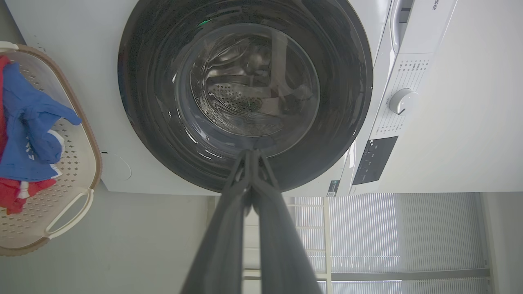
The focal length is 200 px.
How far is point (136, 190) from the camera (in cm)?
61.1
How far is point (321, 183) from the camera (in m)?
0.56
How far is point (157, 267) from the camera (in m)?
0.96
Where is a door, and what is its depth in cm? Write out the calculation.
Pixel: (143, 102)
Edges: (121, 96), (370, 96)
Apparent span = 370 - 121 = 249 px
True span ~ 49.0 cm
Depth = focal length * true span / apparent span = 200 * 49.0 / 249 = 39.4 cm
